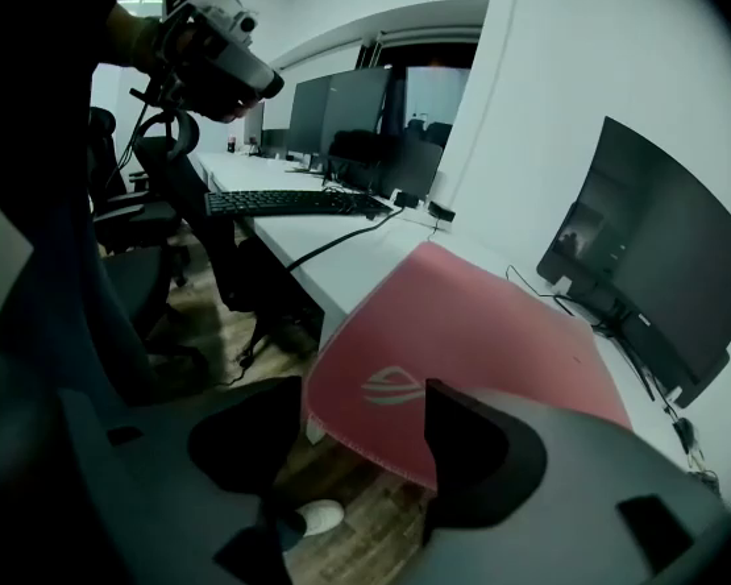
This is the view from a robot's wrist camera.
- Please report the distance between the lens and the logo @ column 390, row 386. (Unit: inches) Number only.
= 5.4
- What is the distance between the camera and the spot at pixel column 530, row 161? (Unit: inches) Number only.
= 18.6
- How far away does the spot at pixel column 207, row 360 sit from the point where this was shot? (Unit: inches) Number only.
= 31.2
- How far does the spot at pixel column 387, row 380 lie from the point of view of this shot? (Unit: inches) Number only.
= 5.6
